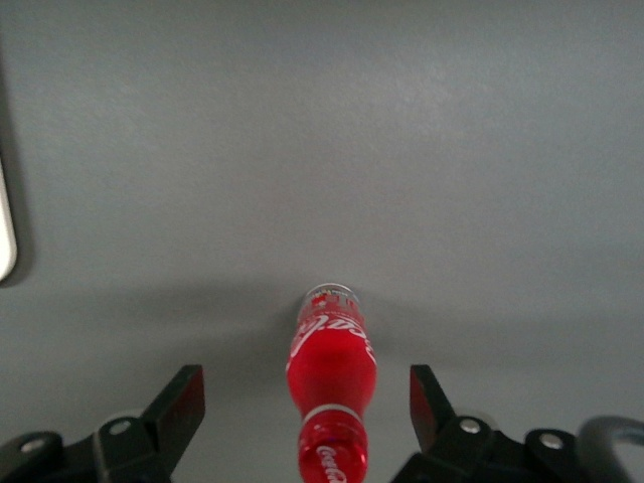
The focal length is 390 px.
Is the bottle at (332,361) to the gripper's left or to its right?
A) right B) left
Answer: A
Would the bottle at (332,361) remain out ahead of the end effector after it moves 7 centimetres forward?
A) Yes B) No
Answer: B
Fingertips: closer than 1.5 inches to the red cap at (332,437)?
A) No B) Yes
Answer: B
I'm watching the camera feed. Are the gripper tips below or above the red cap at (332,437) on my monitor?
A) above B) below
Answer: A
